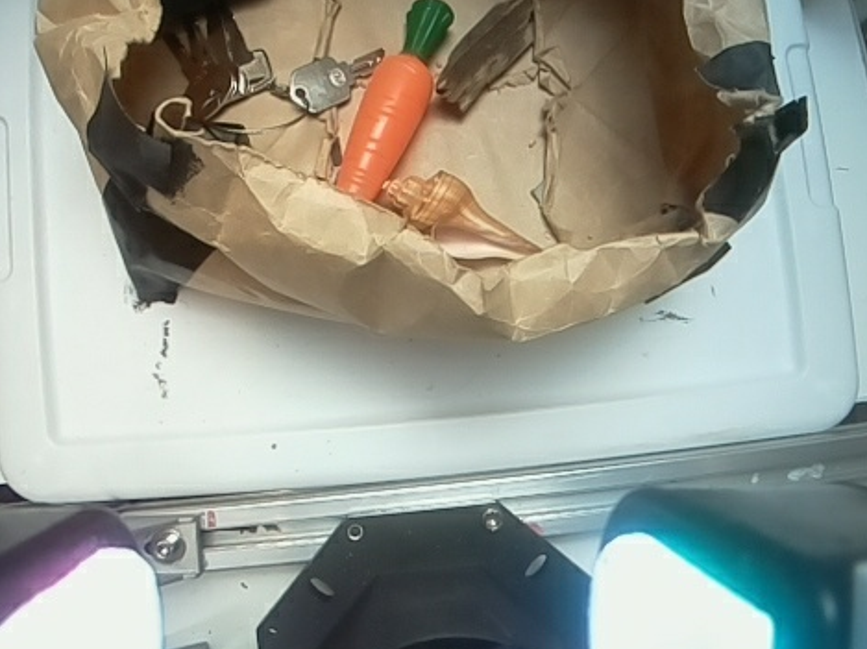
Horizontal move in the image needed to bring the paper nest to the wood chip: right.
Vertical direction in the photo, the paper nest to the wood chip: up.
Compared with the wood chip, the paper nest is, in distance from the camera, closer.
